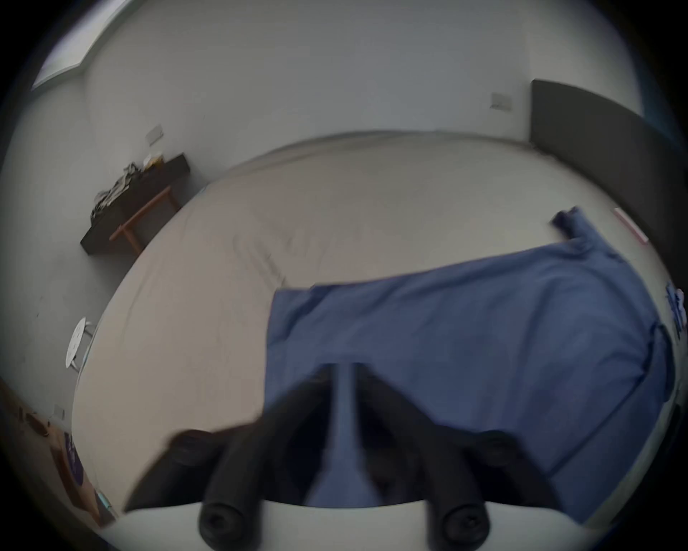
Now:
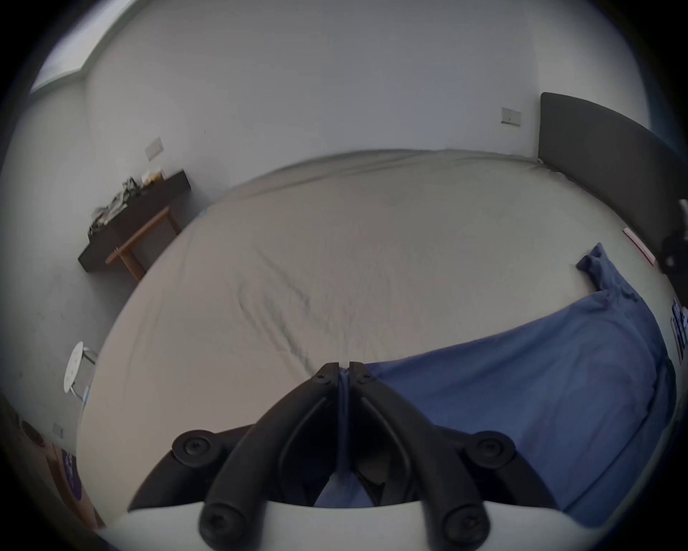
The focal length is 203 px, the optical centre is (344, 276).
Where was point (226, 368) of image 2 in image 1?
[215, 298]
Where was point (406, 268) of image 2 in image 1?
[381, 214]
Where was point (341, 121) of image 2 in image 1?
[334, 104]
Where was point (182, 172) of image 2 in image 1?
[181, 156]
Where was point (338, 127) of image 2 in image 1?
[332, 110]
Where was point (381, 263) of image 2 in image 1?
[358, 211]
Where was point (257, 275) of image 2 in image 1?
[250, 228]
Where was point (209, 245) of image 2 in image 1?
[208, 213]
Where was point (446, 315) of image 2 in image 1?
[413, 246]
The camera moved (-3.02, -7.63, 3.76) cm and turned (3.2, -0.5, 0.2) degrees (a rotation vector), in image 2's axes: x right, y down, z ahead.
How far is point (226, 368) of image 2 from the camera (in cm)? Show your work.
Same point in image 1: (215, 298)
Lens distortion: too large to triangulate
Depth: about 22.7 cm
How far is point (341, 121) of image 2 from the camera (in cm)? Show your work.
Same point in image 1: (334, 104)
Lens distortion: too large to triangulate
Depth: about 81.9 cm
